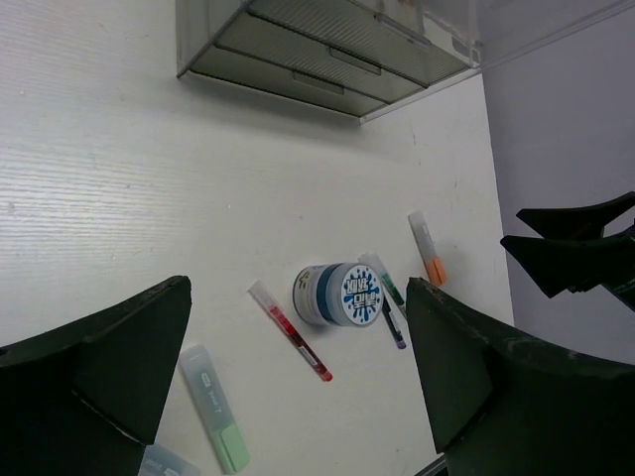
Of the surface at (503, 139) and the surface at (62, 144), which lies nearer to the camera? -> The surface at (62, 144).
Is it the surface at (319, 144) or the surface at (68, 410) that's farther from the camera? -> The surface at (319, 144).
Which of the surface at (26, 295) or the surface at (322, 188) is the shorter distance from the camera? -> The surface at (26, 295).
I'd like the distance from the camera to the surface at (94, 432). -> About 8.6 cm.
